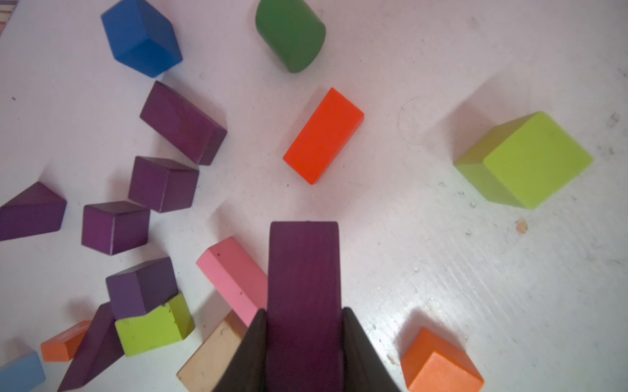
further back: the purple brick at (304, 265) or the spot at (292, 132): spot at (292, 132)
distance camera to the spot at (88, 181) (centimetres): 20
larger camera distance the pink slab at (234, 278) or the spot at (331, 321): pink slab at (234, 278)
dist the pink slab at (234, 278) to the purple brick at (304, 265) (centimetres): 7
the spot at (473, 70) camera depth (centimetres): 13
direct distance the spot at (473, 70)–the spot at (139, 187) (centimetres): 22
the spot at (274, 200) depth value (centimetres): 16
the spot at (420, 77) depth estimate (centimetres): 13
